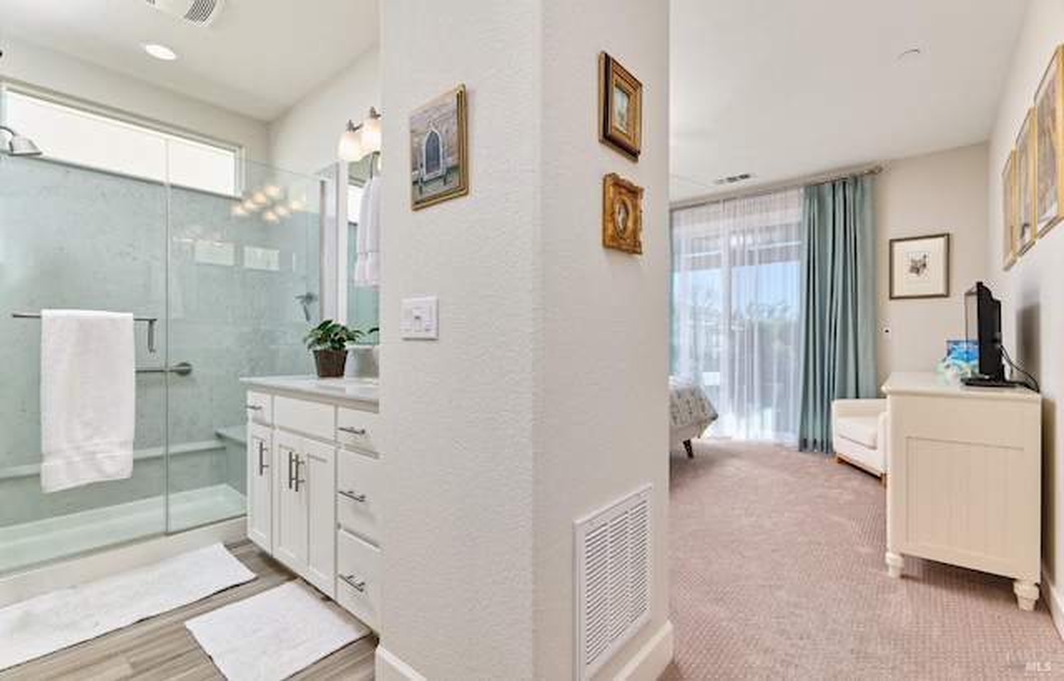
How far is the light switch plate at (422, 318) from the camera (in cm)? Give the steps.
Edge pixels: (419, 298), (419, 340)
Actual size ≈ 11.7 cm
Size in the image = 340 − 298 = 42 px
Focal length ≈ 480 px
Distance = focal length × actual size ÷ size in the image = 480 × 11.7 ÷ 42 = 133.7 cm
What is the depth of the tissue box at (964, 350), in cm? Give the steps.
Edge pixels: (945, 350), (978, 350)
Actual size ≈ 19.5 cm
Size in the image = 978 − 945 = 33 px
Distance = focal length × actual size ÷ size in the image = 480 × 19.5 ÷ 33 = 283.6 cm
